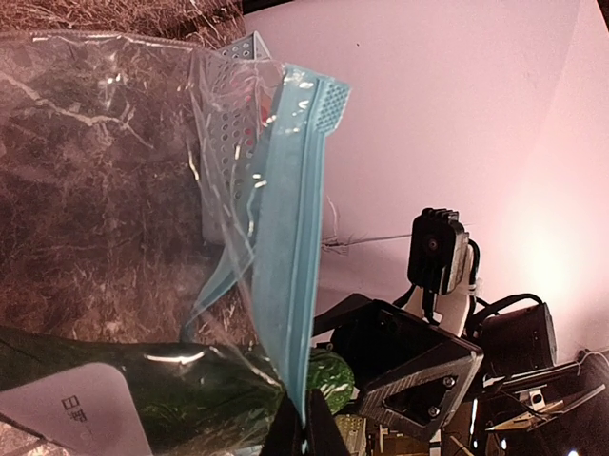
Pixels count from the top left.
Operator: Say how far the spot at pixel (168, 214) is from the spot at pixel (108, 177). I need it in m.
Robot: roughly 0.086 metres
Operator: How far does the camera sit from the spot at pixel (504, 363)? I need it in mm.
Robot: Looks like 211 millimetres.
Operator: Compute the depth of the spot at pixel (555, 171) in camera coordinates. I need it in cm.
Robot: About 56.3 centimetres.
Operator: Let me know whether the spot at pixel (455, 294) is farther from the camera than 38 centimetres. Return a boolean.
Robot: false
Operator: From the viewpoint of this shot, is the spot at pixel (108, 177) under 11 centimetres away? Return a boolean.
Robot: false
